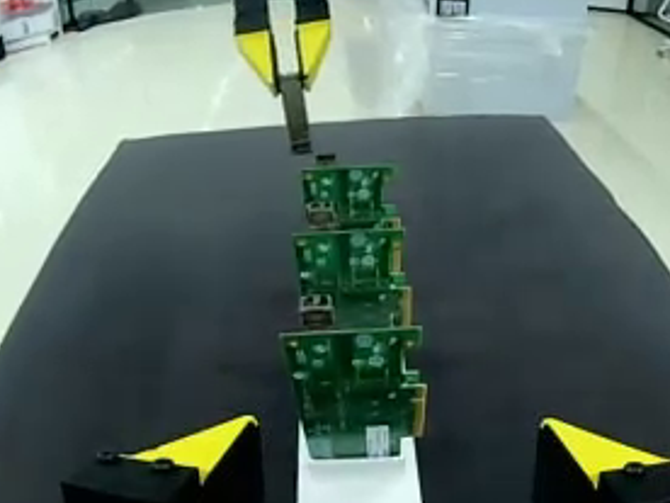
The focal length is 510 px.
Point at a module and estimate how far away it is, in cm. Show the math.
Pixel: (362, 397)
Edge pixels: (297, 396), (426, 389)
Size in pixels = sqrt((426 - 297)^2 + (396 - 389)^2) = 129 px
Real size: about 6.7 cm
Distance = focal length * real size / size in pixels = 510 * 6.7 / 129 = 26.5 cm
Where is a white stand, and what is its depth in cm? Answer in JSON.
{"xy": [341, 494], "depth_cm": 30.2}
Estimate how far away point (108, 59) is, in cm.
376.7
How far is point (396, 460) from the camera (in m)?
0.323
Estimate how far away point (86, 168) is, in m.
2.266
